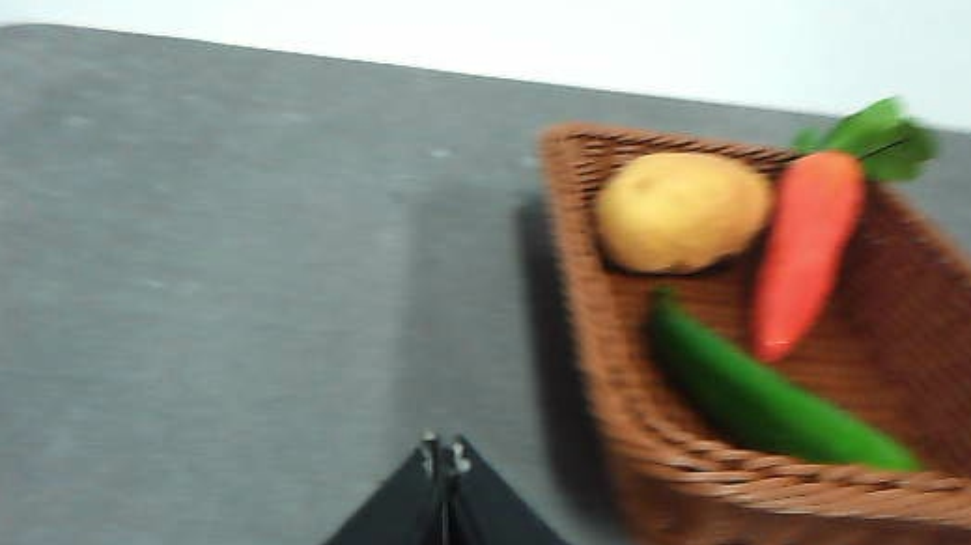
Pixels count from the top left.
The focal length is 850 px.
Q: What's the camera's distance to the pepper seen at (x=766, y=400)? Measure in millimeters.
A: 314 mm
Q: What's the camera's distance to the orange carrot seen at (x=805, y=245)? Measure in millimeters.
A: 410 mm
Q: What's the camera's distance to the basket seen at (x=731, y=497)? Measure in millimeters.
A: 235 mm
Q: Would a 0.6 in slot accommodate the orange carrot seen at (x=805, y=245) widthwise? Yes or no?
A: no
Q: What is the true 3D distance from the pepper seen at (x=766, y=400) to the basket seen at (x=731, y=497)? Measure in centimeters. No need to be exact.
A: 9 cm
